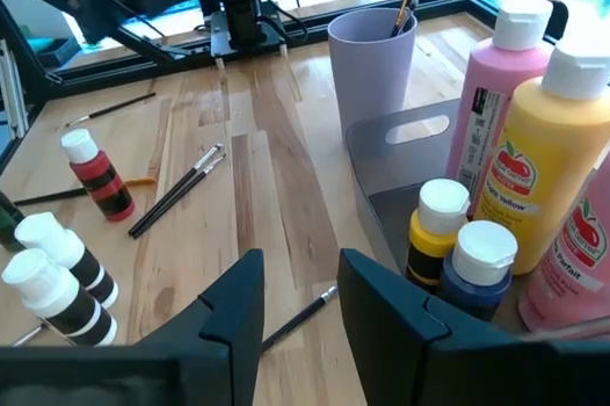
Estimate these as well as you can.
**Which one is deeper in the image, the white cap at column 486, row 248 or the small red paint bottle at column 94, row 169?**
the small red paint bottle

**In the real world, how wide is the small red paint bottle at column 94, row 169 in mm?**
33 millimetres

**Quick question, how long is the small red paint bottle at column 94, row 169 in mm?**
99 millimetres

